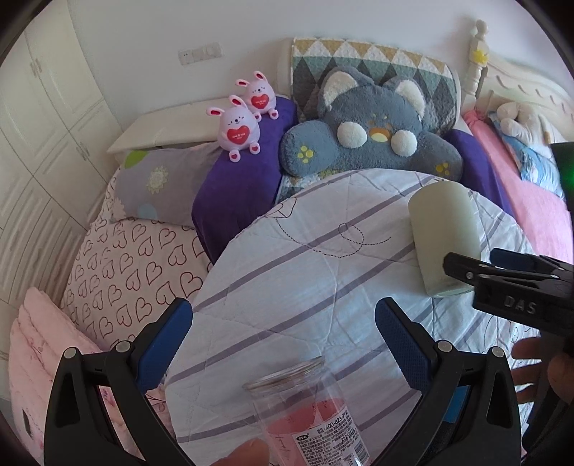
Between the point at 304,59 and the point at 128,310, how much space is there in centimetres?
114.2

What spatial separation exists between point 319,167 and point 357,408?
0.658 meters

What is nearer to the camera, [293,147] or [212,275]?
[212,275]

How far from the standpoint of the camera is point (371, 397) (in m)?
0.148

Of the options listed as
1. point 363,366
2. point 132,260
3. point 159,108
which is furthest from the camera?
point 159,108

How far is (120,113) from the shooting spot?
1.145 meters

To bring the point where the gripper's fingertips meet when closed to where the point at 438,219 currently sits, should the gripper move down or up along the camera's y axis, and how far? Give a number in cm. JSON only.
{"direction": "up", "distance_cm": 5.0}

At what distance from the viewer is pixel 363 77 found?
54.9 centimetres

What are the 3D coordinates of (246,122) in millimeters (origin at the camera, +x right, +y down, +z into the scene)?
(-89, -283, 495)

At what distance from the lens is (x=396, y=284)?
201mm

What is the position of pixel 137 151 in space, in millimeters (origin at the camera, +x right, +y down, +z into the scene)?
(-735, -429, 890)

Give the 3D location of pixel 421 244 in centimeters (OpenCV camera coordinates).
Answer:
(13.8, 0.9, 18.8)

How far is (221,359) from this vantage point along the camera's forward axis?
7.05 inches

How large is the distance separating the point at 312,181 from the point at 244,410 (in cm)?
67.1

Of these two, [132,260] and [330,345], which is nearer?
[330,345]

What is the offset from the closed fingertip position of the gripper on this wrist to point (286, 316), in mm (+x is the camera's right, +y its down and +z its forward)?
(5, 41, 68)

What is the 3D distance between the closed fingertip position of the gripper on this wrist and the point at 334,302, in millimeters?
91

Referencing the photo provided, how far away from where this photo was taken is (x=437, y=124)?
614 mm

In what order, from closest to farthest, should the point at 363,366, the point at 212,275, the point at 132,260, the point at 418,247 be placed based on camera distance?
1. the point at 363,366
2. the point at 418,247
3. the point at 212,275
4. the point at 132,260

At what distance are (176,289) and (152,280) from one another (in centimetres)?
12.6

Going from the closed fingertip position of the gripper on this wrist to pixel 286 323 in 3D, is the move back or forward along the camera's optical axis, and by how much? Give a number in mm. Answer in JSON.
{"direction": "forward", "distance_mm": 65}

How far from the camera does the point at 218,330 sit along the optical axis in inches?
7.72

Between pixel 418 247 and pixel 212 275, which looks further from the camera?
pixel 212 275

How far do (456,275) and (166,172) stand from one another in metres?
0.918

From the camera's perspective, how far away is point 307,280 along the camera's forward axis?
8.47 inches

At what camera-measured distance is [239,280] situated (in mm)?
222

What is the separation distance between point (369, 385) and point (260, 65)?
1.172 metres
